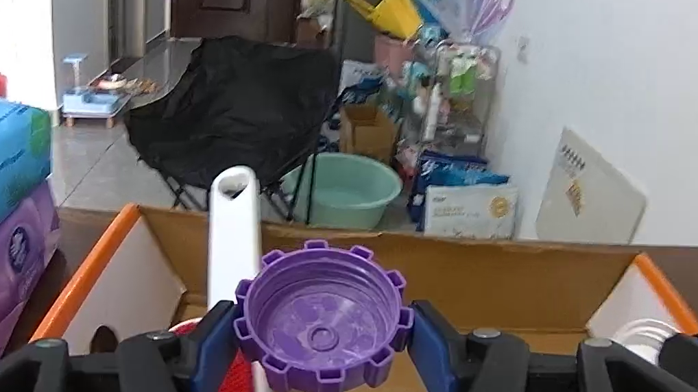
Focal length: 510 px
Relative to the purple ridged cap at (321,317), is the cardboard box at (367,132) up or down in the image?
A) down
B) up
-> B
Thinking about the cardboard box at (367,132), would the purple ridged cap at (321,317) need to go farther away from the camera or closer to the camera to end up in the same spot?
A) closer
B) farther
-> B
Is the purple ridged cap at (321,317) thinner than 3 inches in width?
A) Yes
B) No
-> A
